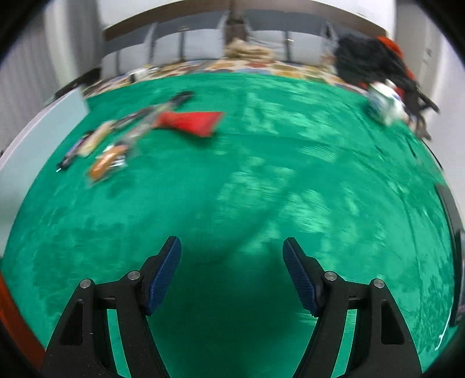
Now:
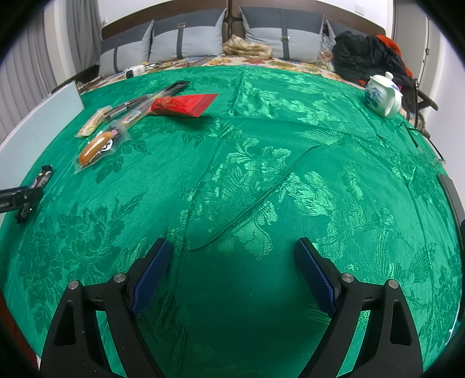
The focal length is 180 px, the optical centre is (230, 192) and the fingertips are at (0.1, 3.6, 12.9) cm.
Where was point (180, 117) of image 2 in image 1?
[187, 133]
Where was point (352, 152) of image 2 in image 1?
[350, 168]
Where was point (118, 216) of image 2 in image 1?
[135, 233]
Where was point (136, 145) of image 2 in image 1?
[146, 160]
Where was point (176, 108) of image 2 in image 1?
[184, 126]
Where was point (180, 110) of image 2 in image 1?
[187, 128]
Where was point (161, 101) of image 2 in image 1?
[168, 116]
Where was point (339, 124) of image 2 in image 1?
[339, 138]
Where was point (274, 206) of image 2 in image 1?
[275, 224]
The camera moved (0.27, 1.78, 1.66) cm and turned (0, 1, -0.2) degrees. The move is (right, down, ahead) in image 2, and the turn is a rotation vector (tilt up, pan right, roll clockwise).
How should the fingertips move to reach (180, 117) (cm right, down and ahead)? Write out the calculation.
Match in image 1: (187, 133)
Lens distortion: too large to triangulate
Depth by eye ≈ 23.3 cm
Right of the camera ≈ -7.0 cm
Down from the camera ≈ -10.7 cm
Offset = (right, down, depth) − fingertips = (-7.0, -10.7, 23.3) − (0.1, 3.6, 12.9) = (-7.1, -14.3, 10.4) cm
Is that point where the fingertips would close? no
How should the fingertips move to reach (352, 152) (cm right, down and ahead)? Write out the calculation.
Match in image 1: (350, 168)
Lens distortion: too large to triangulate
Depth by eye ≈ 17.8 cm
Right of the camera ≈ 14.9 cm
Down from the camera ≈ -4.8 cm
Offset = (right, down, depth) − fingertips = (14.9, -4.8, 17.8) − (0.1, 3.6, 12.9) = (14.8, -8.4, 4.9) cm
Is that point where the fingertips would close? no
